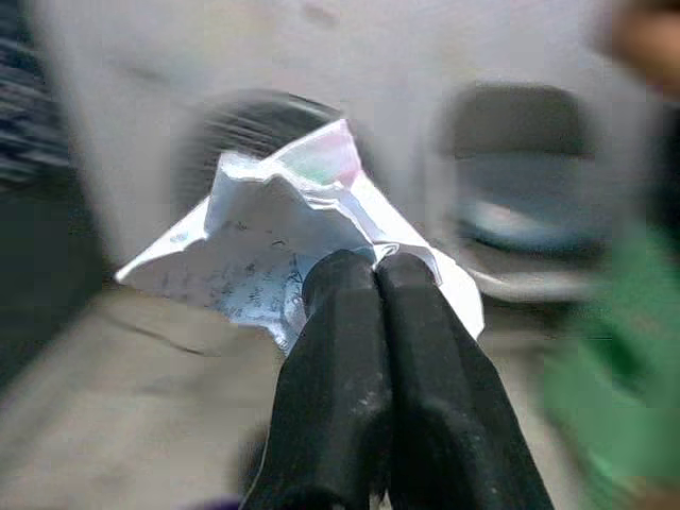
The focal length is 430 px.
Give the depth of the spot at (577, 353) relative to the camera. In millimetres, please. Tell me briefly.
Approximately 920 millimeters.
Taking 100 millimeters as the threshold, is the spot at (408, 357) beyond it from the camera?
No
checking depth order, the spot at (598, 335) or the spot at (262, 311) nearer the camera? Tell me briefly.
The spot at (262, 311) sits closer.
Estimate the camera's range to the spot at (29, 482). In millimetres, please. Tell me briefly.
Approximately 868 millimeters.
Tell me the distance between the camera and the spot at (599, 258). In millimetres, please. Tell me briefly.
It's about 939 millimeters away.
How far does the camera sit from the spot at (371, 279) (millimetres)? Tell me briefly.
Close to 85 millimeters.
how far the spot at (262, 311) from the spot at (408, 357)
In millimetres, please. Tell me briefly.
Around 60 millimeters, point to point.
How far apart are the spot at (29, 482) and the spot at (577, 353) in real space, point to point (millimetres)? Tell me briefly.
~1153 millimeters
